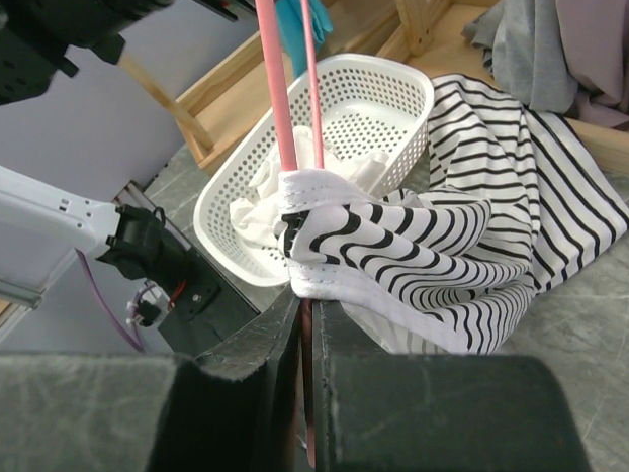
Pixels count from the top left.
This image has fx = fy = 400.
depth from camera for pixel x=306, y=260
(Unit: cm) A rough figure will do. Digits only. 13
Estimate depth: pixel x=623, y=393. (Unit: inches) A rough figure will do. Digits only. 14
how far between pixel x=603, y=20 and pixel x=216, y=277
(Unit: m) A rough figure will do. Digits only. 0.54
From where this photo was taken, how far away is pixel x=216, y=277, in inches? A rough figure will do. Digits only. 24
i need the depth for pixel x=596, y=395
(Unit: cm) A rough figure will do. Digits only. 36
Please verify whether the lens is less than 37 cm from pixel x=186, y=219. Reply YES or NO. NO
